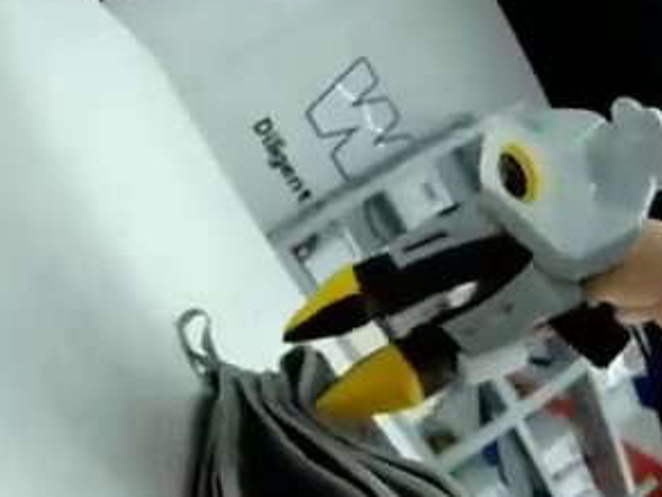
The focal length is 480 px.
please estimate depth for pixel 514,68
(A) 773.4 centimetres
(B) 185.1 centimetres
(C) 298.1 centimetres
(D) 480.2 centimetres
C
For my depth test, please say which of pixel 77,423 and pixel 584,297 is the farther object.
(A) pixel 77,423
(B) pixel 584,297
B
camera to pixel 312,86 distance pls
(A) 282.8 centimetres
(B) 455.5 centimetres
A
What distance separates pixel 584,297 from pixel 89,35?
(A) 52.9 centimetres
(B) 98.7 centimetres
A
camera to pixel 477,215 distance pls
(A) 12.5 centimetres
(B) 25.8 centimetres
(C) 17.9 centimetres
B
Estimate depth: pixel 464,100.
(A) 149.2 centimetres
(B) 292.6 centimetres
B
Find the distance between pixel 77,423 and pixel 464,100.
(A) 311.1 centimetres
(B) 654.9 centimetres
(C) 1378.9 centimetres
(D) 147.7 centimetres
A
